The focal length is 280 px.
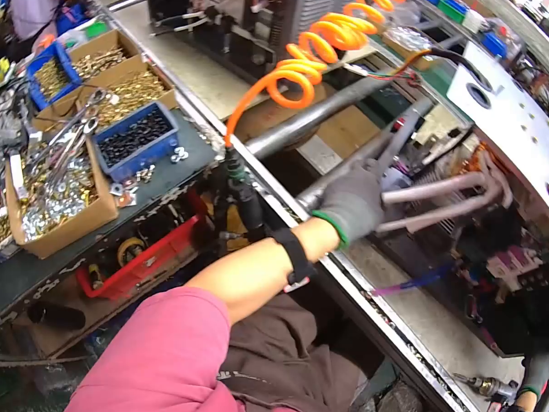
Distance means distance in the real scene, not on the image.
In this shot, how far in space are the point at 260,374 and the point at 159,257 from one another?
1.529 feet

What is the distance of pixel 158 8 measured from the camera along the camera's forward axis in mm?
611

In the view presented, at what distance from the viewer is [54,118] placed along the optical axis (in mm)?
410

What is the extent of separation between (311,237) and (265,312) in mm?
247

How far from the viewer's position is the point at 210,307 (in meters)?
0.262

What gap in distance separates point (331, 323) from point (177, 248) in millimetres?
471

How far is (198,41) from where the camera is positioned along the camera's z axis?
2.108 feet

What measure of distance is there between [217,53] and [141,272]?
625mm

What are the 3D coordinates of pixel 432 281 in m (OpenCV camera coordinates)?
(0.290, 0.139, 0.444)

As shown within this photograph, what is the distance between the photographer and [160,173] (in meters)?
0.441

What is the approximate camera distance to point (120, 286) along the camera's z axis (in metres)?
0.670

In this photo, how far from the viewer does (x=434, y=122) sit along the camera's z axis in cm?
65.4

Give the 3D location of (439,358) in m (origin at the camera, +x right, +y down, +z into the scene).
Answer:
(0.304, 0.280, 0.393)

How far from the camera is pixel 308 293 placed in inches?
20.14

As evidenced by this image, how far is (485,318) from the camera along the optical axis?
1.954 feet

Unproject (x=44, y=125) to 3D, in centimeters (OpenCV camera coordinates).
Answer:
(-45.9, -15.8, 40.2)
